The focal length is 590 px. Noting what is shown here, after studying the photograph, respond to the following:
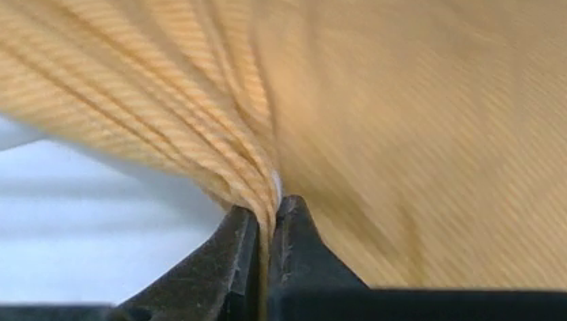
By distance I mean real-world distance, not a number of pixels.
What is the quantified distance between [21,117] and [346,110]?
3.20 inches

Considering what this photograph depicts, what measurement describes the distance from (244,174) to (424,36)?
2.81 inches

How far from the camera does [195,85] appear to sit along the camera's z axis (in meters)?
0.148

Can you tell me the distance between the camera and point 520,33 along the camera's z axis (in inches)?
7.15

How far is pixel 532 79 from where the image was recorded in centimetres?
17.1

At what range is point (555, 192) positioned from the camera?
0.159m

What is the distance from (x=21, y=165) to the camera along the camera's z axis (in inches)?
5.78

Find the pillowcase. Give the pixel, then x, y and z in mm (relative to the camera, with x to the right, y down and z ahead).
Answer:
(555,82), at (81, -23, 173)

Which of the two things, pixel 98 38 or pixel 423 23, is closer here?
pixel 98 38

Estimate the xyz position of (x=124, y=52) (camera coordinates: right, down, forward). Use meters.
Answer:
(-0.041, -0.028, 0.152)

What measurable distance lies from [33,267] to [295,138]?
7.1cm

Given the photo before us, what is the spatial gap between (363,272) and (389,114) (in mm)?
42

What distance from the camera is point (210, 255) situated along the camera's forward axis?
0.100m

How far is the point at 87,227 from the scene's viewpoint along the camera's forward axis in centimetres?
14.9

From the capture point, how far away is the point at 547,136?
0.537 feet

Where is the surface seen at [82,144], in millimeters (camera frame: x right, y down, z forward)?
(-50, -4, 148)

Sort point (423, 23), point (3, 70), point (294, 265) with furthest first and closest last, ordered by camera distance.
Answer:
point (423, 23)
point (3, 70)
point (294, 265)

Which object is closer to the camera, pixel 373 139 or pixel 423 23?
pixel 373 139
